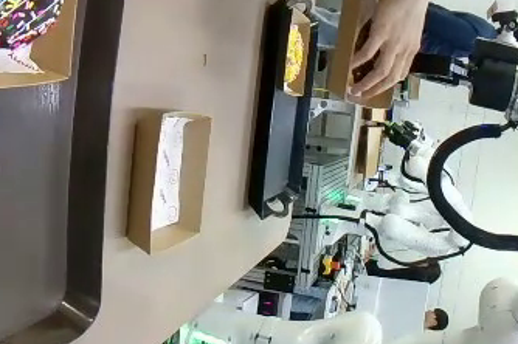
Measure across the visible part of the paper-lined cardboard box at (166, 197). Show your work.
Physical size: about 15.4 cm
Edges: (162, 249), (174, 112)
Apparent size = sqrt((174 - 162)^2 + (249 - 112)^2) = 138 px
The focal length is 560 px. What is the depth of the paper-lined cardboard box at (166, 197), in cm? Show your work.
Distance = focal length * physical size / apparent size = 560 * 15.4 / 138 = 62.5 cm
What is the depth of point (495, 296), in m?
0.763
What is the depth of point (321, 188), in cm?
283.8
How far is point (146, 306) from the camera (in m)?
0.631
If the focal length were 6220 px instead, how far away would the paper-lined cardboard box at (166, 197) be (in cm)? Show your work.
Distance = focal length * physical size / apparent size = 6220 * 15.4 / 138 = 694.1 cm
